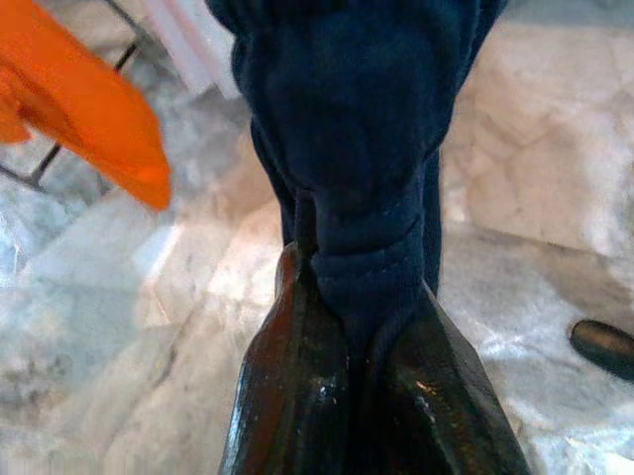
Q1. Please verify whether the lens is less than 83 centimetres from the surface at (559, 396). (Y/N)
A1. Y.

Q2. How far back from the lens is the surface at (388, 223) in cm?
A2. About 6.2 centimetres.

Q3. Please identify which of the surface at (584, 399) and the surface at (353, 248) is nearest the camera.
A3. The surface at (353, 248).

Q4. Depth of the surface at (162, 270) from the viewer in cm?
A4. About 88.3 centimetres.

